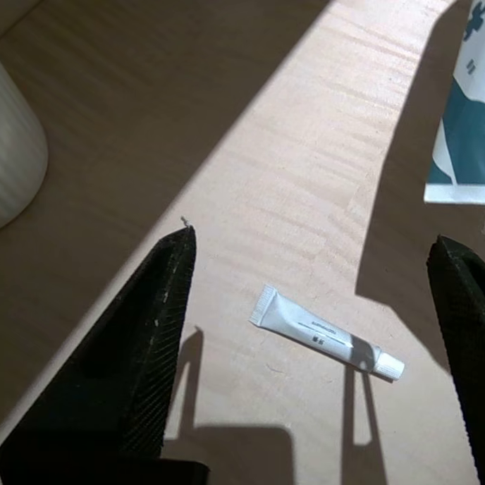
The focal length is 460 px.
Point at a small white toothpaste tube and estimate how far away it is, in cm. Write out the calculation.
Pixel: (279, 316)
Edge pixels: (257, 302), (393, 379)
Span in the image = sqrt((393 - 257)^2 + (379 - 302)^2) = 156 px
Real span ≈ 7.2 cm
Depth = focal length * real span / span in the image = 460 * 7.2 / 156 = 21.2 cm
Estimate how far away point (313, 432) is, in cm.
20.5
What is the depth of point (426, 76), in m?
0.28
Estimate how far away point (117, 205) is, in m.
0.24
